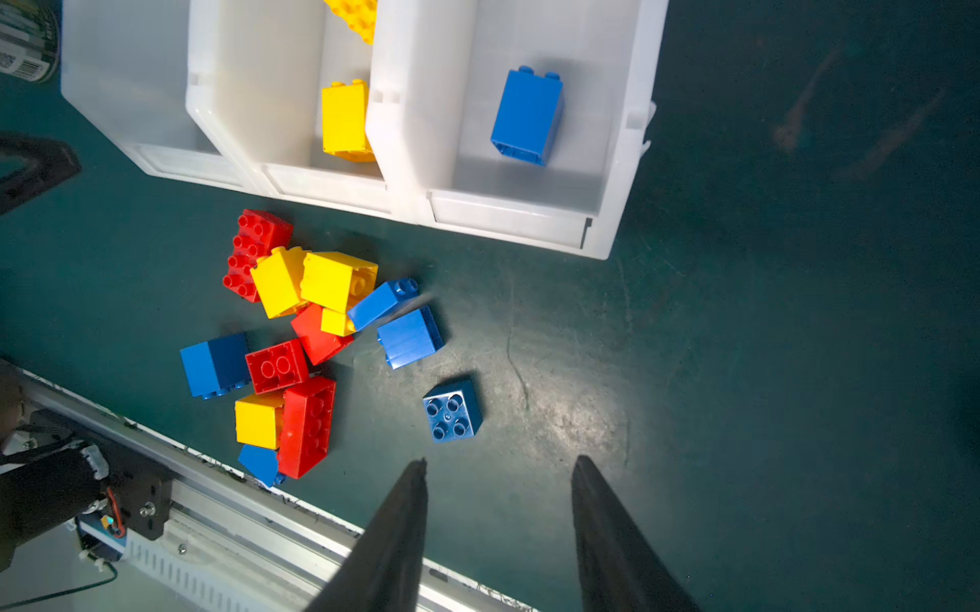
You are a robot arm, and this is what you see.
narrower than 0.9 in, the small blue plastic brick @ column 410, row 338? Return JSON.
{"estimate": false}
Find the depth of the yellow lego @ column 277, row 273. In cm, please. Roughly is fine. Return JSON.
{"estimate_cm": 25}
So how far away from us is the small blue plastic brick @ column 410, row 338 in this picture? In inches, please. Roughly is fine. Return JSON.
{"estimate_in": 10}
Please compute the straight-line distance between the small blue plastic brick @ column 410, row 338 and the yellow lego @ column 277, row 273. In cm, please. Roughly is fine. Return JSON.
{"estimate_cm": 11}
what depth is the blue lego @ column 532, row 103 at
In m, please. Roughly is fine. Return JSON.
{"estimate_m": 0.19}
